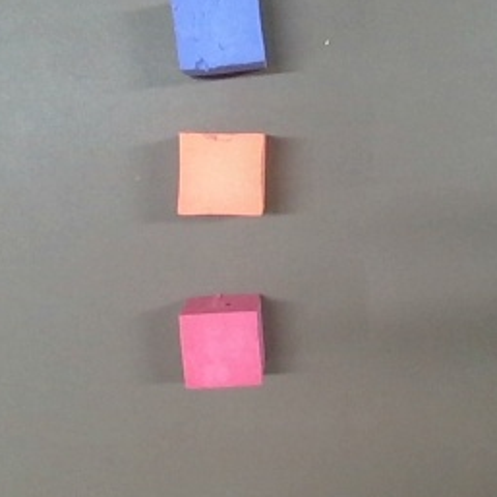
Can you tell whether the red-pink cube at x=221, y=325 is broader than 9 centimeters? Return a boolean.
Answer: False
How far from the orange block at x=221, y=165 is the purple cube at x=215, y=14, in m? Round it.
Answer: Around 0.11 meters
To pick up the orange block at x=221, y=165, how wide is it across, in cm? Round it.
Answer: Around 6 centimeters
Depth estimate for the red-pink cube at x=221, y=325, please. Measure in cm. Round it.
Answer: Around 56 centimeters
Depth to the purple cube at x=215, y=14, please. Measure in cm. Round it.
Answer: Around 53 centimeters
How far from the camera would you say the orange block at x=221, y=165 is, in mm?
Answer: Around 546 millimeters
